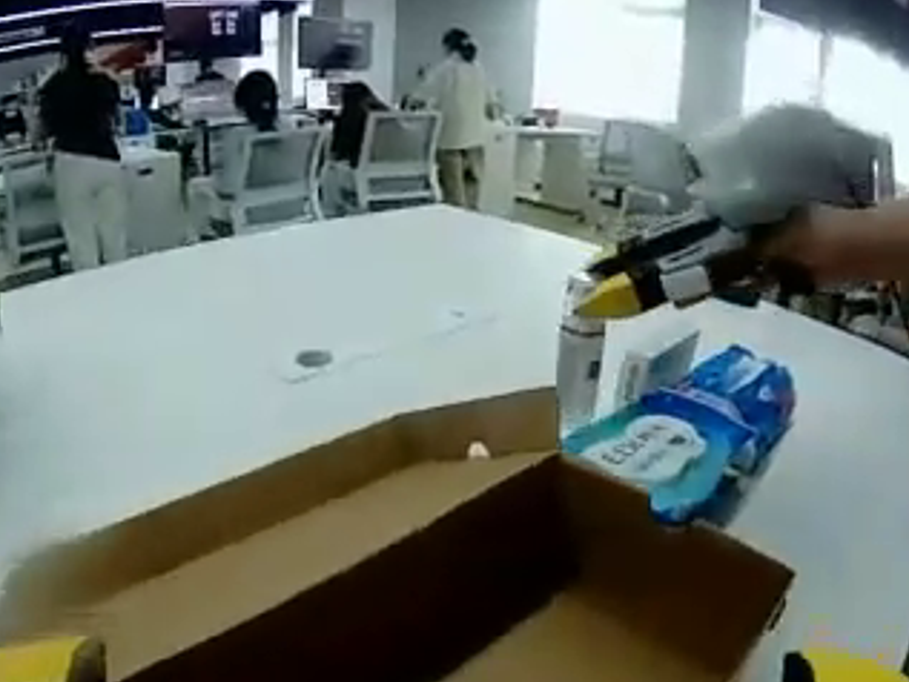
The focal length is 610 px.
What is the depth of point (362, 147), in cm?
289.8
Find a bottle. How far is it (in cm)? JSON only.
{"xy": [580, 336], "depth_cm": 43.3}
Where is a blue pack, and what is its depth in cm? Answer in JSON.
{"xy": [695, 436], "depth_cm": 43.6}
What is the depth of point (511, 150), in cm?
411.5
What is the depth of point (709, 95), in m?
4.01
